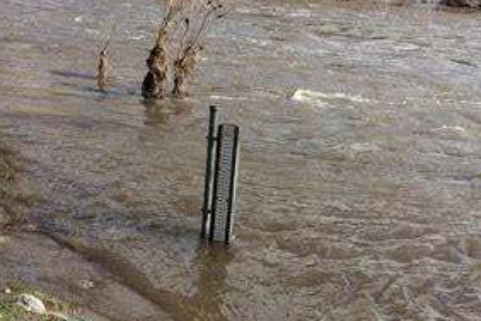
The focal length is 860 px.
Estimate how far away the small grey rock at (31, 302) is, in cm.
677.1
